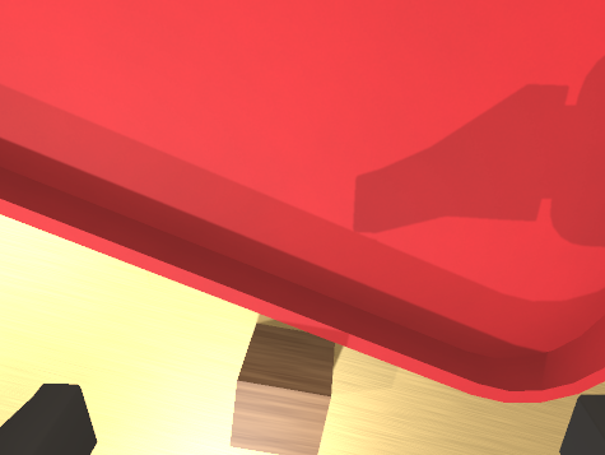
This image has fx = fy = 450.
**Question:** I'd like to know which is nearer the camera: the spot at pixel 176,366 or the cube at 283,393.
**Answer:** Going with the cube at 283,393.

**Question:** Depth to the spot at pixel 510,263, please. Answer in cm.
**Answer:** Roughly 15.8cm from the viewpoint.

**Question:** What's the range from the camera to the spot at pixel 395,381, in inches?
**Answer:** It's about 7.5in away.

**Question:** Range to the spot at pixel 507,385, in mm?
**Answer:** About 162mm from the camera.

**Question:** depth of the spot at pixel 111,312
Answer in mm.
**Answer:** The depth is 191mm.

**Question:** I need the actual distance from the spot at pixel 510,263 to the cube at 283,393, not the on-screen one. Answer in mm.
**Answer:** Roughly 93mm in a straight line.

